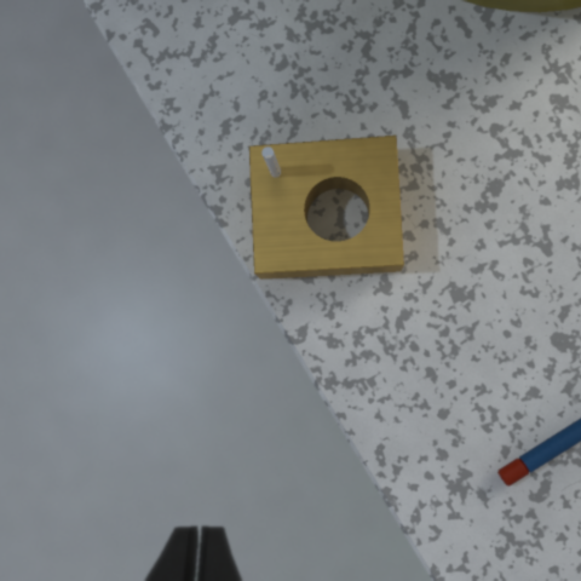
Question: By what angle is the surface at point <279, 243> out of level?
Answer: 0°

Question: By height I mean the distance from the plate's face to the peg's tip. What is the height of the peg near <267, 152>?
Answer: 3.6cm

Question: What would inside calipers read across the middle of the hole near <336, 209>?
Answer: 3.0cm

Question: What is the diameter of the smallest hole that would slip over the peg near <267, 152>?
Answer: 0.5cm

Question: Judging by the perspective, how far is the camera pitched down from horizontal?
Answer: 83°

